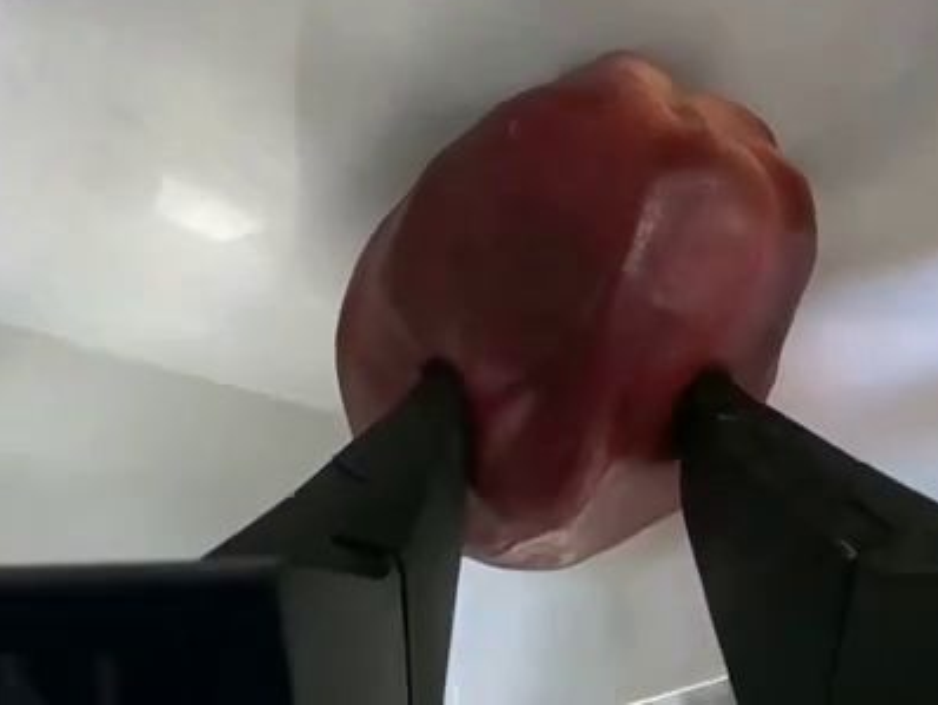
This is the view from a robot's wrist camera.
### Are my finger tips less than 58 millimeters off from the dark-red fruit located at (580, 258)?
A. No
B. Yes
B

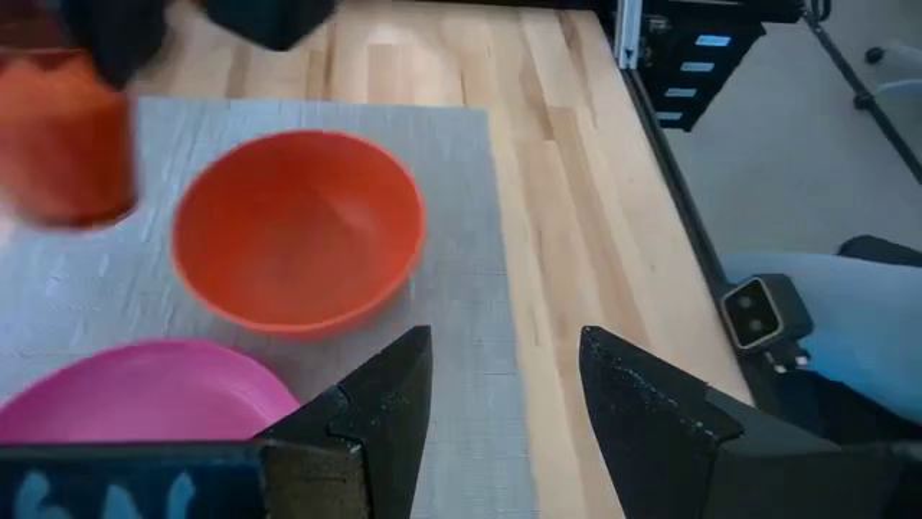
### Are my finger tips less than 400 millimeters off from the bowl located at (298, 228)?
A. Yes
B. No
A

